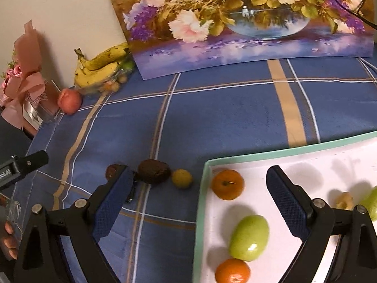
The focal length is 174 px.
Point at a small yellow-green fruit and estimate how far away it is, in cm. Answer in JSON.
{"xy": [182, 179], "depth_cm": 20.2}
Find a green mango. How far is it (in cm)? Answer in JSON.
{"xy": [250, 238], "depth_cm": 12.4}
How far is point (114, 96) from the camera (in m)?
0.41
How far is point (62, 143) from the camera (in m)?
0.36
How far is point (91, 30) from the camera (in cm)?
39.1
